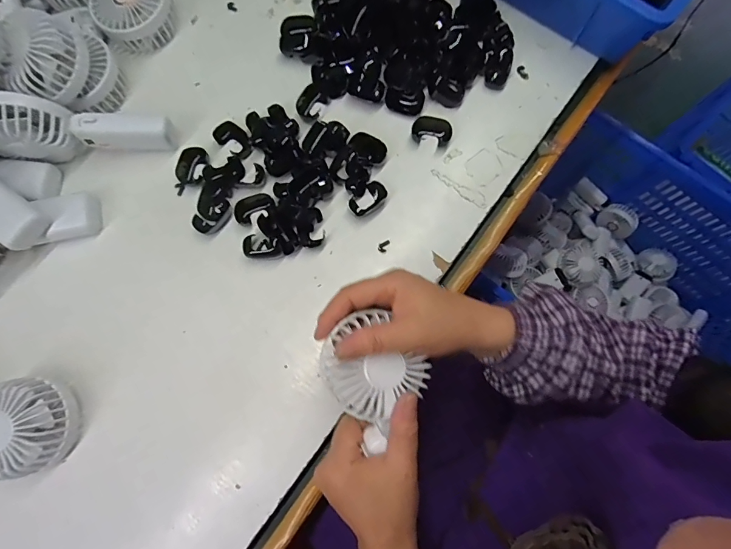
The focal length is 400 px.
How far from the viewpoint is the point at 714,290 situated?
1.084m

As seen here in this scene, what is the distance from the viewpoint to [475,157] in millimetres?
441

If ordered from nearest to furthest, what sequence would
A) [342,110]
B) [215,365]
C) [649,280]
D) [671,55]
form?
[215,365]
[342,110]
[649,280]
[671,55]

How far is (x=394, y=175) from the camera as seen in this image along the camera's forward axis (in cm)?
43.4

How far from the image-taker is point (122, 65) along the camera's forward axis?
48.1cm

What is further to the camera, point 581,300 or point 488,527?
point 581,300

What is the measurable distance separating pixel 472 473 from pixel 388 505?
0.435 ft

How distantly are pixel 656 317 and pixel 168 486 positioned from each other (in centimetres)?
110.0

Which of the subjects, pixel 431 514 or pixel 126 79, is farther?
pixel 126 79

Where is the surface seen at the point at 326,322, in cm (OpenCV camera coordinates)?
(-3.1, 3.8, 31.9)

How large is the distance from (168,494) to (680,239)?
123.9cm

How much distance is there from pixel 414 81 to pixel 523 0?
0.554 feet

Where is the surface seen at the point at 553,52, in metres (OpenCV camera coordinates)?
(0.222, -0.262, 0.471)

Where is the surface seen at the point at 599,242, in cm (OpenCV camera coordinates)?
(58.1, -7.9, 99.1)

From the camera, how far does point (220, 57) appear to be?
480 mm

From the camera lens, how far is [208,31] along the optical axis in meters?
0.490

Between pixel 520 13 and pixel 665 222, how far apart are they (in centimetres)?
81.6

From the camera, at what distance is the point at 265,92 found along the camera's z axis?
46.1 centimetres

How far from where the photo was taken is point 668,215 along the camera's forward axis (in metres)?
1.012

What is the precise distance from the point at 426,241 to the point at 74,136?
38.4cm

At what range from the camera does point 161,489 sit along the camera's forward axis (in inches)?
15.26

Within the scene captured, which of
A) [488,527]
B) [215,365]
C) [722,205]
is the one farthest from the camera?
[722,205]

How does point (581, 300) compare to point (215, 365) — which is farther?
point (581, 300)
